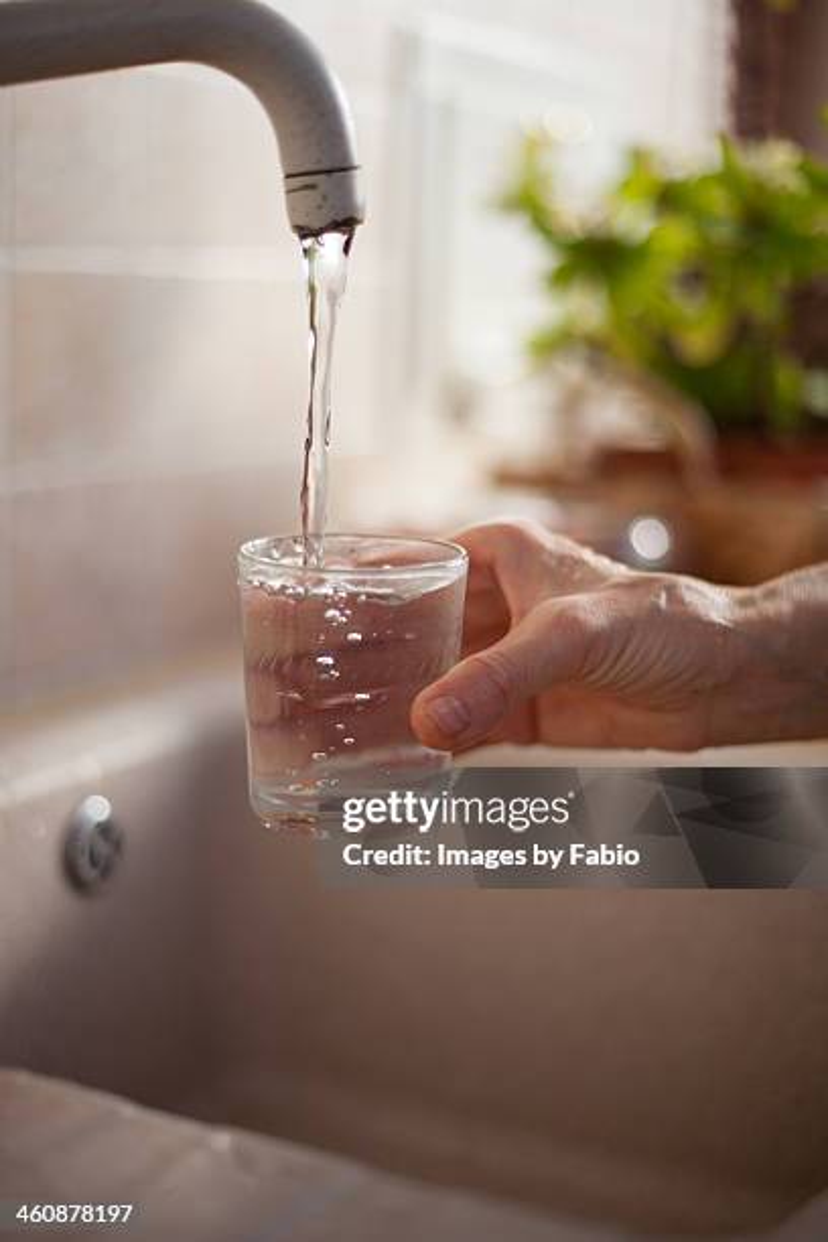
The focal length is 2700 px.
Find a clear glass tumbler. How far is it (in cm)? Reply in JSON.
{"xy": [343, 666], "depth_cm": 82.6}
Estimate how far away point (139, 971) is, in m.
0.989
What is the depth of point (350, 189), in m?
0.850
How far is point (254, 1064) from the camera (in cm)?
94.3
